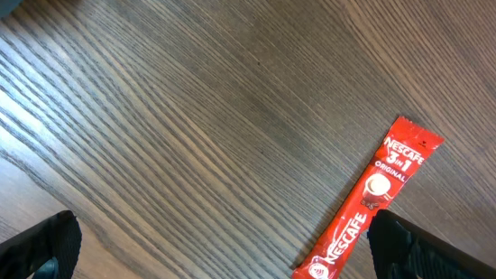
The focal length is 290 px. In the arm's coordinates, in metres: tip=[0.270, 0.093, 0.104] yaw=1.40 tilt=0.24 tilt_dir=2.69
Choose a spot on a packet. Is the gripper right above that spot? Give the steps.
Packet: pixel (410, 143)
Spot straight below the gripper: (214, 132)
Gap right in the image ≈ 0.146 m
Gap up in the image ≈ -0.007 m
Image right, in the arm's axes = (cos(yaw), sin(yaw)) = (cos(1.40), sin(1.40)) = (0.170, 0.985)
Image up, in the arm's axes = (-sin(yaw), cos(yaw)) = (-0.985, 0.170)
Move = gap right × image right + gap up × image up = 0.146 × (0.170, 0.985) + (-0.007) × (-0.985, 0.170) = (0.032, 0.143) m
Goal = tip + move = (0.270, 0.093) + (0.032, 0.143) = (0.302, 0.236) m
Distance to move = √(0.032² + 0.143²) = 0.147 m
Lined up (within 0.02 m)? 0.147 ≥ 0.02, so no
